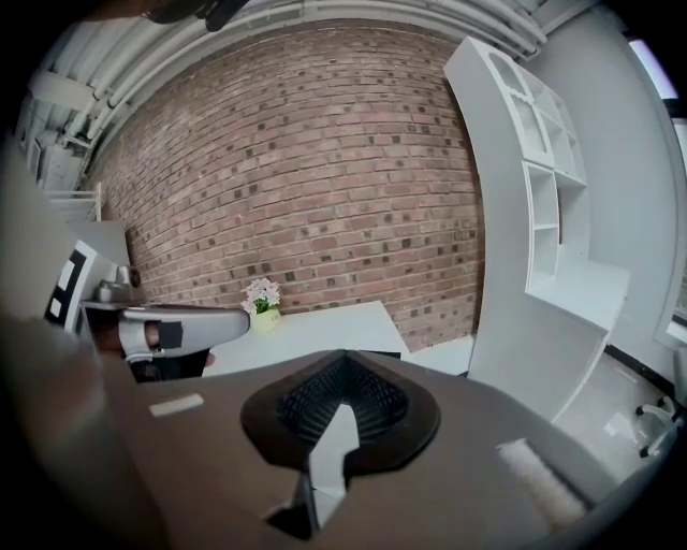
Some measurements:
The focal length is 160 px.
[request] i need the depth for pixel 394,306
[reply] 74.7 cm
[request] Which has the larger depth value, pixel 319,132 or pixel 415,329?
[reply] pixel 415,329
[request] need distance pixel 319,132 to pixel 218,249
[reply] 69.4 cm
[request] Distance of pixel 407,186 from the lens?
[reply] 62.3 cm
